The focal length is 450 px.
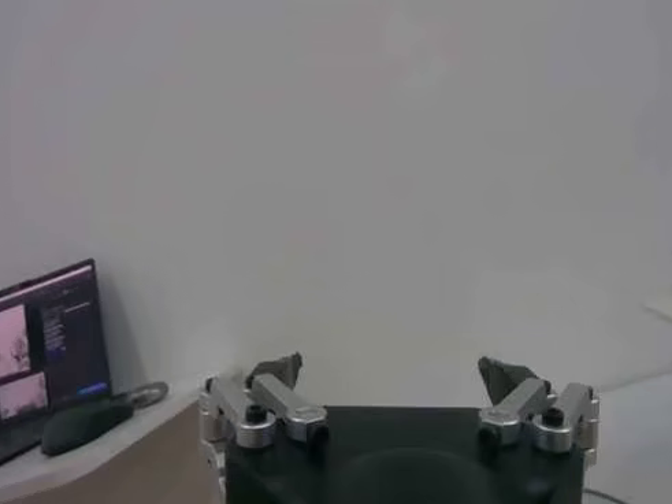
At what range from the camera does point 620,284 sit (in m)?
0.614

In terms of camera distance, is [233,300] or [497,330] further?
[233,300]

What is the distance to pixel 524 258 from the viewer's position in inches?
25.50

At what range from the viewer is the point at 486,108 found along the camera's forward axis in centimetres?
65.7

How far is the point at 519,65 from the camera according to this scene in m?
0.643

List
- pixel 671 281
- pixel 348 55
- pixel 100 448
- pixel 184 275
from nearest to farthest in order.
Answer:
pixel 100 448 → pixel 671 281 → pixel 348 55 → pixel 184 275

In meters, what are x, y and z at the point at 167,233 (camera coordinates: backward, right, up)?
(-0.806, -0.289, 0.032)

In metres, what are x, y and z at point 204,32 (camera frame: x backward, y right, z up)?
(-0.776, -0.218, 0.366)

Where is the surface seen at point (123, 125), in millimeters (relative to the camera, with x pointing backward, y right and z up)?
(-822, -369, 221)

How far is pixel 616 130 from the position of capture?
0.610 metres

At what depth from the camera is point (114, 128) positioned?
2.717 feet

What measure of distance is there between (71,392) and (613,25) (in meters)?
1.029

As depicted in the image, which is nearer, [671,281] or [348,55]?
[671,281]

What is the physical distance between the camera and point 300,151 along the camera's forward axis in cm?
73.5

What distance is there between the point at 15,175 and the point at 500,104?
2.866ft

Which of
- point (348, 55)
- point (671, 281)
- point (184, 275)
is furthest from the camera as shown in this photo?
point (184, 275)

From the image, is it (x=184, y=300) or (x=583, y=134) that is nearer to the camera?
(x=583, y=134)

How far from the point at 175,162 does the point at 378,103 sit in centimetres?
36.1

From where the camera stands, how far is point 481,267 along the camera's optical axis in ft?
2.181

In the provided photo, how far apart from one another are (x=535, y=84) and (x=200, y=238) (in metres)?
0.586

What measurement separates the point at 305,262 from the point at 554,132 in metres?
0.425

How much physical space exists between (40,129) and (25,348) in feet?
1.304

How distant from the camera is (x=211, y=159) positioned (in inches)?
30.66
